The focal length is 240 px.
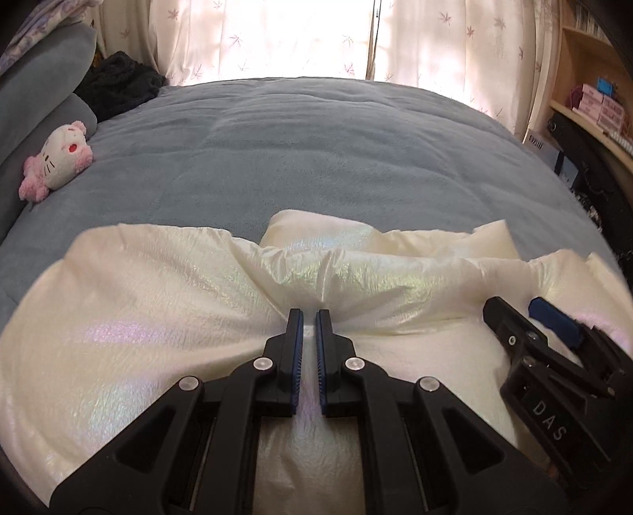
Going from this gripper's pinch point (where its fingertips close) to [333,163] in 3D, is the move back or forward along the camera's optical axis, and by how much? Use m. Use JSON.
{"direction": "forward", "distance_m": 0.231}

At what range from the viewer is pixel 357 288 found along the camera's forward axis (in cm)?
14.3

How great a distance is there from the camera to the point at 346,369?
81 mm

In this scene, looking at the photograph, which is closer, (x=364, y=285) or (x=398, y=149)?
(x=364, y=285)

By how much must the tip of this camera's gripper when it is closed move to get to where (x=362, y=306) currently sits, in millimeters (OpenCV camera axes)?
(29, -4, 12)

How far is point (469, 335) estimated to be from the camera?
5.45 inches

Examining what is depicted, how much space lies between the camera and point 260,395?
0.240ft

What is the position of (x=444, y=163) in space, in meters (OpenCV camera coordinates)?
(0.256, -0.179, 0.404)

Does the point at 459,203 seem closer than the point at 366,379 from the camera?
No

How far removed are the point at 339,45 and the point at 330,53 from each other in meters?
0.07

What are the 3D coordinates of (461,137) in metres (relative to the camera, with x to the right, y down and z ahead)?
(0.394, -0.311, 0.510)

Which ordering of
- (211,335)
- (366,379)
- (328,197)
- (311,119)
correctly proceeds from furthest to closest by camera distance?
1. (311,119)
2. (328,197)
3. (211,335)
4. (366,379)

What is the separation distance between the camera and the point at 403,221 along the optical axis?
0.29m

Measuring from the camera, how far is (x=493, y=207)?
0.34m

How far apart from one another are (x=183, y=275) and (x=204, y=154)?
0.31 metres

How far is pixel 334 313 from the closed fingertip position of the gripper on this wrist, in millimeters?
17

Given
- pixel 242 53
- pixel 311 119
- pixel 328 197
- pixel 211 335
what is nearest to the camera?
pixel 211 335

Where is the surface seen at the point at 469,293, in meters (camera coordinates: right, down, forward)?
(0.112, 0.028, 0.148)

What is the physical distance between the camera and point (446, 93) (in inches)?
37.67

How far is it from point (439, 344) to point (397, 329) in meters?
0.03

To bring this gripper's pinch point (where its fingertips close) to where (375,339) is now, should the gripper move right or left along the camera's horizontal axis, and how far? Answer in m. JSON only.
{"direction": "right", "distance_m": 0.038}

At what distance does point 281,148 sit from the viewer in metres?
0.38

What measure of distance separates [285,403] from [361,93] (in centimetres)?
81.9

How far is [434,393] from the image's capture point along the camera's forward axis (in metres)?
0.07

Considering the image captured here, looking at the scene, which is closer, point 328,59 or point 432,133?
point 432,133

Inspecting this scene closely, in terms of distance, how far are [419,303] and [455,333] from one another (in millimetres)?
37

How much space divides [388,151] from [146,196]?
41.5 centimetres
